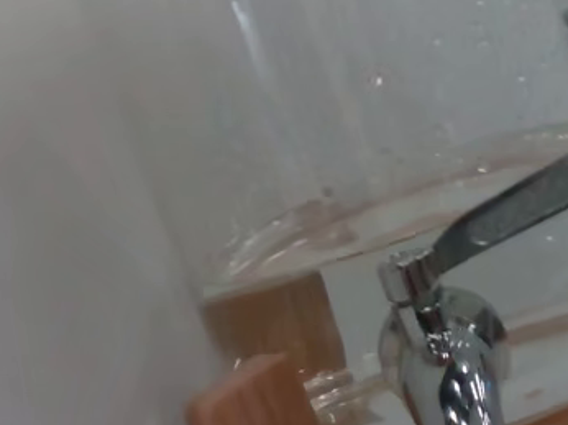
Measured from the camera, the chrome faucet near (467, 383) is 9.0in away.
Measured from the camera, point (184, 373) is 17.8in away.
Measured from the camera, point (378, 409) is 11.4in away.
